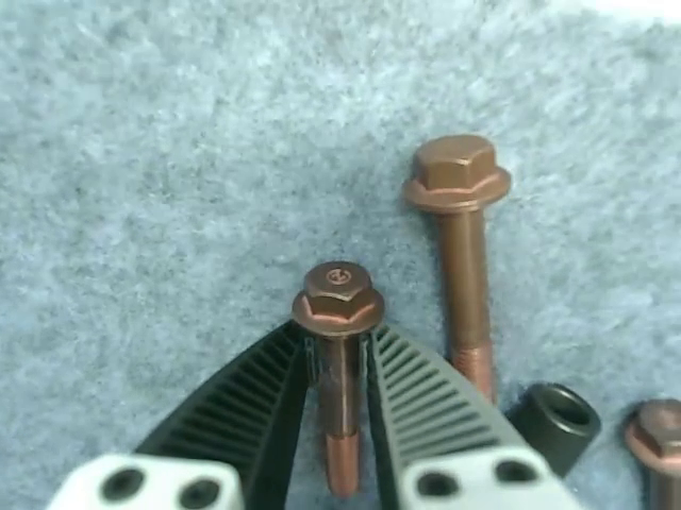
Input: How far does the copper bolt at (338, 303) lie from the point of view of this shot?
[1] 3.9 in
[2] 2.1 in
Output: 1
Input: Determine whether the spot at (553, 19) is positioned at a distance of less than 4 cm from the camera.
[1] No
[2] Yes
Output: 1
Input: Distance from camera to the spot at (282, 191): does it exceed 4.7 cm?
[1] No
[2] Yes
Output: 2
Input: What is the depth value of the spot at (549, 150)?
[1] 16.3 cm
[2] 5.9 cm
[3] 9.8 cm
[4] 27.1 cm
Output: 3
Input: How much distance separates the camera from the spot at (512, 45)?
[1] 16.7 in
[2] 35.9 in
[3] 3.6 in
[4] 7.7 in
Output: 3
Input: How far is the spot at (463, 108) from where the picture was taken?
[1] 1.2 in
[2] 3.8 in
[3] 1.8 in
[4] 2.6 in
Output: 2
